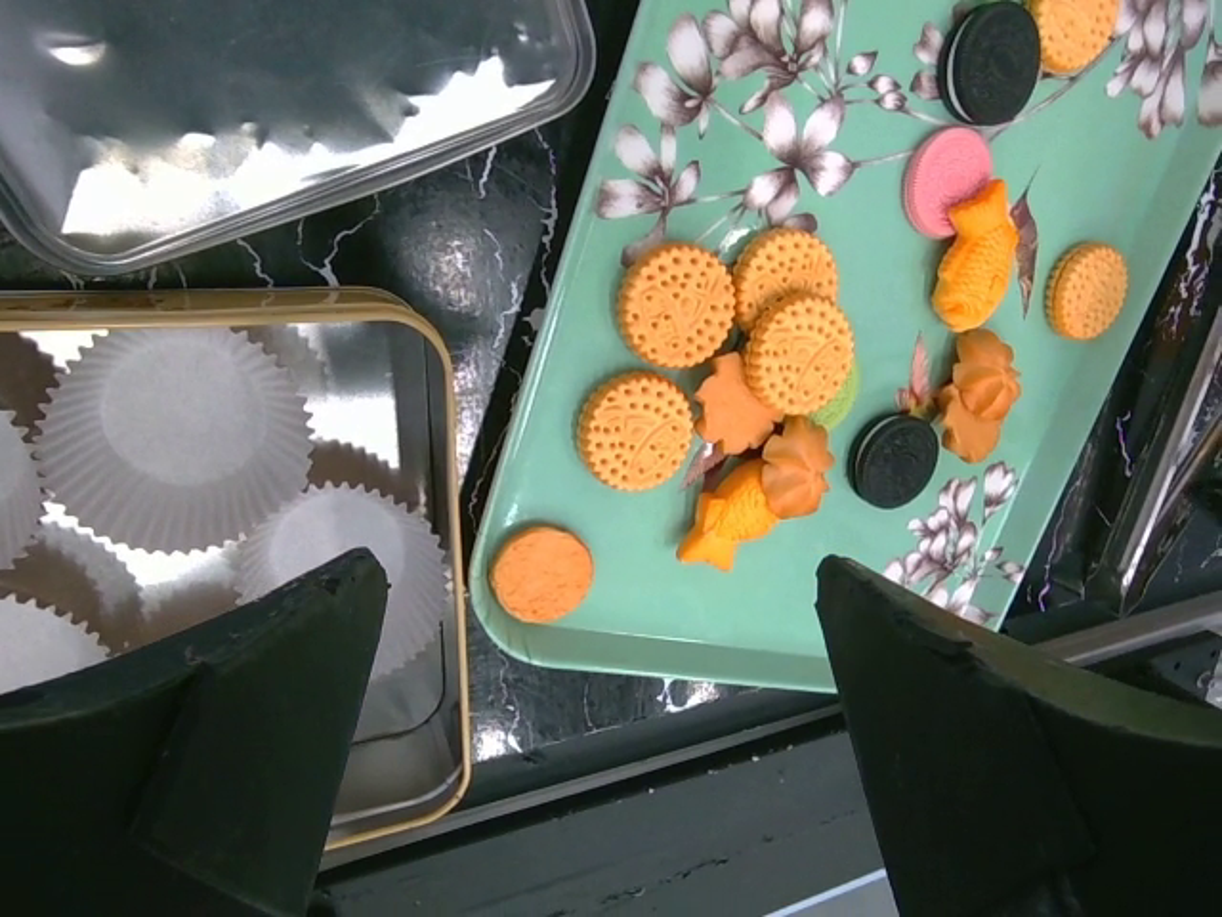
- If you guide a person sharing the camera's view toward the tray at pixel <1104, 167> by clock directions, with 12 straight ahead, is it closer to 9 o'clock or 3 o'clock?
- 3 o'clock
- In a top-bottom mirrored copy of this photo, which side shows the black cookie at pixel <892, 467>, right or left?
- right
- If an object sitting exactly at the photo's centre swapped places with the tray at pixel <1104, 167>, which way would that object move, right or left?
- right
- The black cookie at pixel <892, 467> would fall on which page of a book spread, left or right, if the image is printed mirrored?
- left
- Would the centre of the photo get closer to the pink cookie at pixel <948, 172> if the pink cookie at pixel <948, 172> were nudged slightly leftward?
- yes
